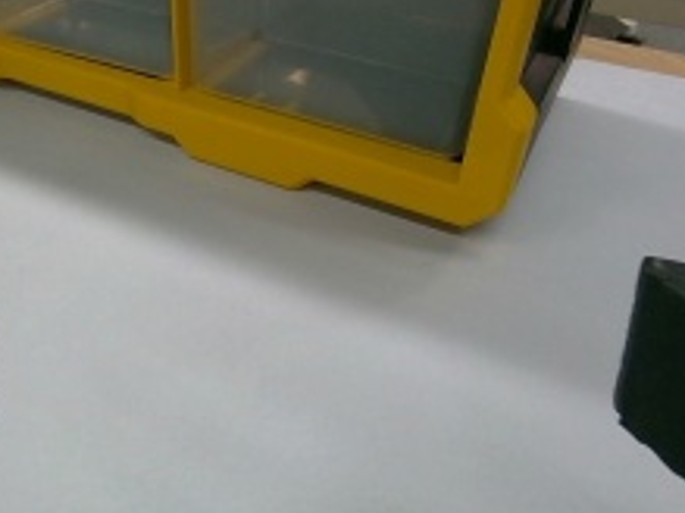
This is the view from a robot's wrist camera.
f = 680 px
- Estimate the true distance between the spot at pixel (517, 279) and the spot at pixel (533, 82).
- 2.6 inches.
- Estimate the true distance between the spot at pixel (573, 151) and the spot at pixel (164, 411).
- 8.5 inches.
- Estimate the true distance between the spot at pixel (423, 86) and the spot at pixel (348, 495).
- 5.4 inches.
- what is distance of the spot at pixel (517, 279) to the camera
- 9.4 inches.
